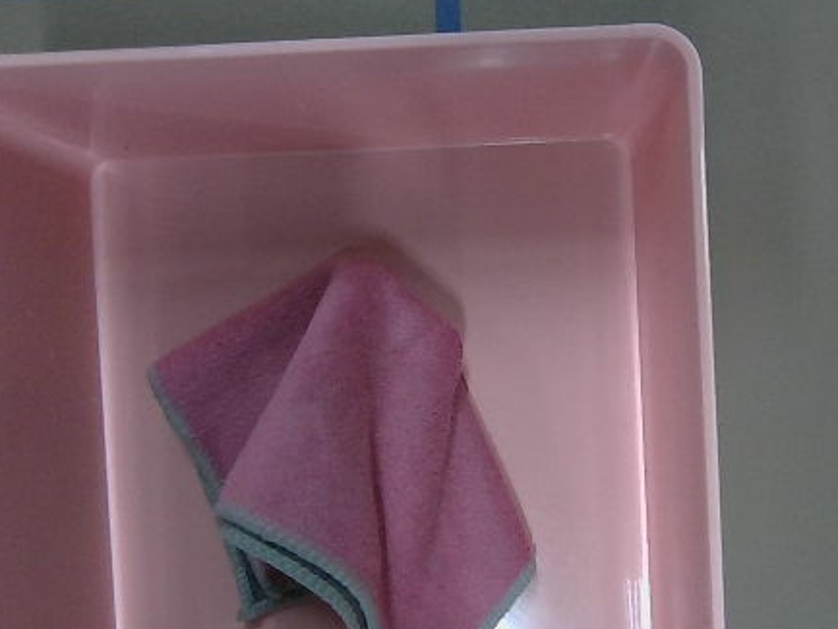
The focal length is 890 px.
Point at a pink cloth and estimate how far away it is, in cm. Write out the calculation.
Pixel: (324, 417)
Opposite edges: (226, 541), (487, 438)
Span in pixels = sqrt((487 - 226)^2 + (541 - 438)^2) = 281 px
Real span ≈ 11.0 cm
Distance from the camera = focal length * real span / span in pixels = 890 * 11.0 / 281 = 34.8 cm
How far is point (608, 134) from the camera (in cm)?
36.3
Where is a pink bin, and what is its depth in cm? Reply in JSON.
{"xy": [122, 198], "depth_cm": 36.8}
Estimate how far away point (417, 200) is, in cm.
37.0
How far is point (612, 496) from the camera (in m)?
0.374
